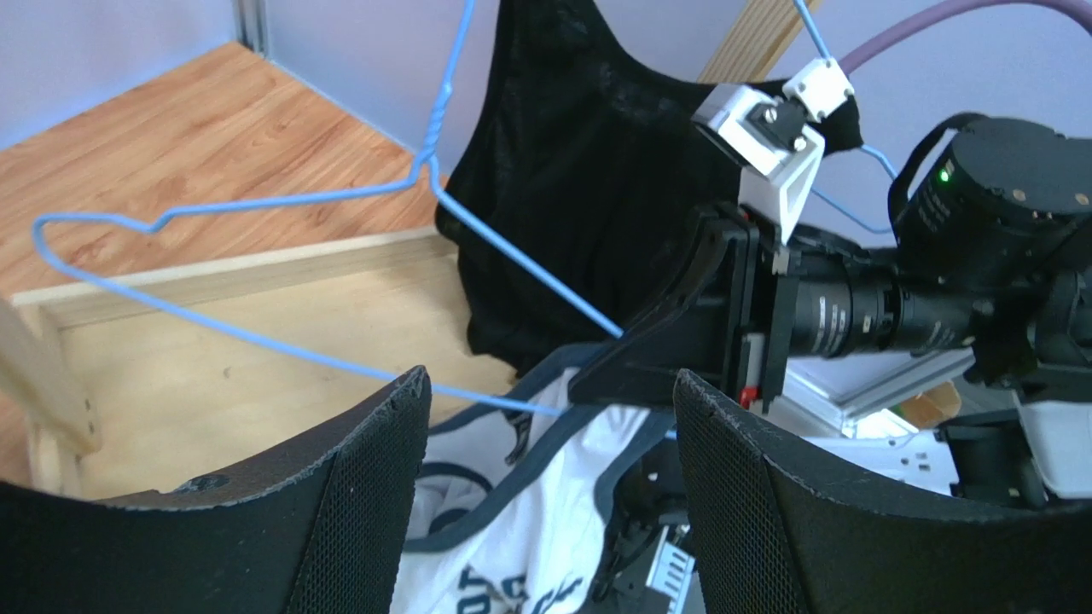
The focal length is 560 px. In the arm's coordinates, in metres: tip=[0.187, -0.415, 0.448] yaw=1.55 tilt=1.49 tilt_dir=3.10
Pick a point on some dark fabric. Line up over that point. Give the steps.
Dark fabric: pixel (589, 167)
Where the gripper would land: (391, 598)
Error right in the image: about 0.083 m
Error up in the image: about 0.295 m
Image right, in the arm's axes = (cos(yaw), sin(yaw)) = (cos(1.55), sin(1.55)) = (0.021, 1.000)
Image up, in the arm's axes = (-sin(yaw), cos(yaw)) = (-1.000, 0.021)
Move = error right * image right + error up * image up = 0.083 * (0.021, 1.000) + 0.295 * (-1.000, 0.021) = (-0.293, 0.089) m
Goal = tip + move = (0.187, -0.415) + (-0.293, 0.089) = (-0.106, -0.326) m
Distance to move = sqrt((-0.293)^2 + 0.089^2) = 0.306 m
Lined up before moving (within 0.02 m)? 0.306 >= 0.02, so no
